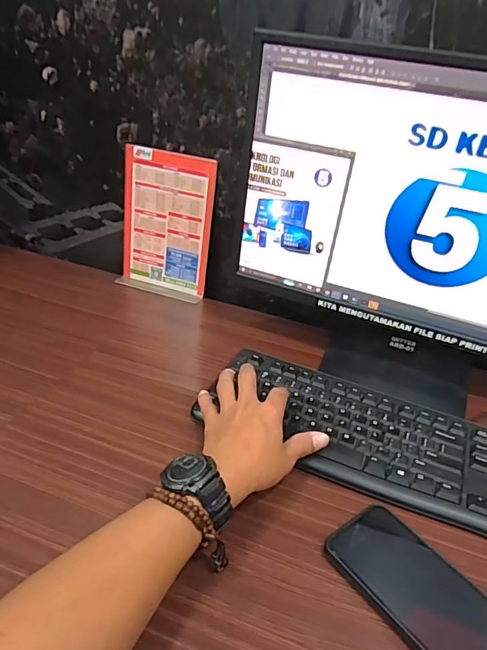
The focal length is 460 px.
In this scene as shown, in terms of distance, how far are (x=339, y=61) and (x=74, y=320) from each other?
0.470 metres

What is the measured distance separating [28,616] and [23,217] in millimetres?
776

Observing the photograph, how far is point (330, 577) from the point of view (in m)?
0.363

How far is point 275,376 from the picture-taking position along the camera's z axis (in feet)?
1.849

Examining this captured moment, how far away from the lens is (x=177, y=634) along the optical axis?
0.314 metres

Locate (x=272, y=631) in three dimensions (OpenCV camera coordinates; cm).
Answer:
(2.2, 23.0, 32.3)

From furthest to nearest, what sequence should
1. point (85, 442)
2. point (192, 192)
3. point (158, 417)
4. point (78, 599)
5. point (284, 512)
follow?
point (192, 192)
point (158, 417)
point (85, 442)
point (284, 512)
point (78, 599)

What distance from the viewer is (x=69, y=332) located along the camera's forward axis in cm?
64.0

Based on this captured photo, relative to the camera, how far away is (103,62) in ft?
2.263

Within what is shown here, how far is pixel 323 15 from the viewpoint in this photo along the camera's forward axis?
1.874ft

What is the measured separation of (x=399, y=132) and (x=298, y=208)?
13.5 cm

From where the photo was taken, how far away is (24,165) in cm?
82.1

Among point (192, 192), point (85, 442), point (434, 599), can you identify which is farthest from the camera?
point (192, 192)

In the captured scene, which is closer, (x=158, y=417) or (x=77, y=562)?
(x=77, y=562)

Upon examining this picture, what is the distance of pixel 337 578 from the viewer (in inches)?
14.28

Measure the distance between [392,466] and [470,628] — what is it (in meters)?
0.155

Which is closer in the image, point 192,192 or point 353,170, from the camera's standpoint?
point 353,170

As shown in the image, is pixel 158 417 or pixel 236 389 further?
pixel 158 417

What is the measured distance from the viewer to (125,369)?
587 mm

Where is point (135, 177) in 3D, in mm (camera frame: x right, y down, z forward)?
(-169, -230, 743)

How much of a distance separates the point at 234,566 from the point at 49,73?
74.0 cm

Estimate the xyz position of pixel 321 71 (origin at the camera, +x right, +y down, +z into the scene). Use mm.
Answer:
(83, -265, 509)

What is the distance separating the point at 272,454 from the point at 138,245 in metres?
0.494
